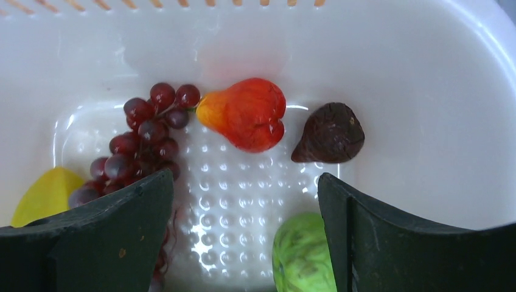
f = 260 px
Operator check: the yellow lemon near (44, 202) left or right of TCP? left
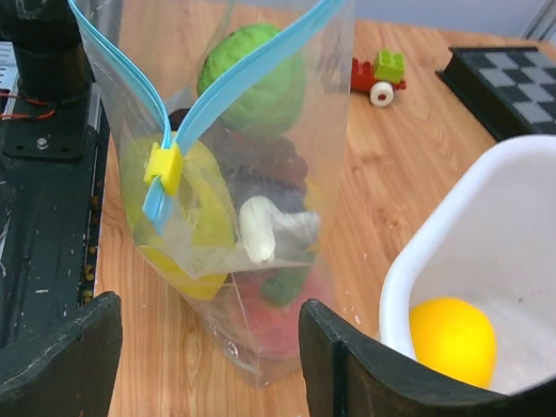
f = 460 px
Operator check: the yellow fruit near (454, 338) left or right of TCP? right
